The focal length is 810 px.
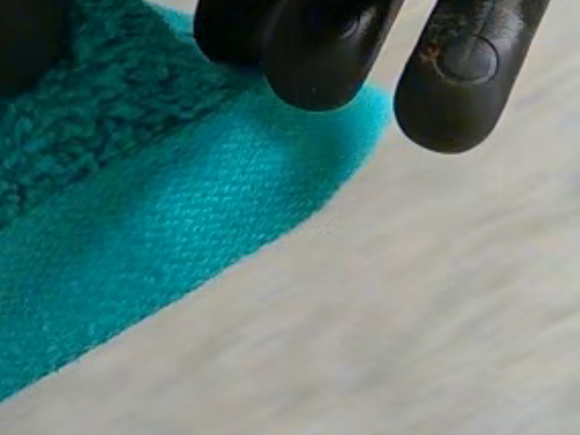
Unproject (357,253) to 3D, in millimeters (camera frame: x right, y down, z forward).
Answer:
(45, 23, 570)

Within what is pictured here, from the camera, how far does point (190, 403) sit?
0.557 meters

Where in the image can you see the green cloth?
(90, 220)

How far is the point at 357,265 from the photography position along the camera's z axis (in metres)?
0.570

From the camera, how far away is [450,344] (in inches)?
22.67

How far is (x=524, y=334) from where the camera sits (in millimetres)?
581

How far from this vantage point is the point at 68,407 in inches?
21.57

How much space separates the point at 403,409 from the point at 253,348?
110 millimetres

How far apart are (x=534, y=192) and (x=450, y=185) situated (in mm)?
59

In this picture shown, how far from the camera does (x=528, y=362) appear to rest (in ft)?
1.906

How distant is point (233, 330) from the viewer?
56.0 cm

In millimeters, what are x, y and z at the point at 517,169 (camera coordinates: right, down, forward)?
(158, -35, 582)

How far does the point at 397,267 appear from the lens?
1.878ft

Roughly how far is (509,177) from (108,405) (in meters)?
0.319

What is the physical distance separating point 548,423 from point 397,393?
104 millimetres
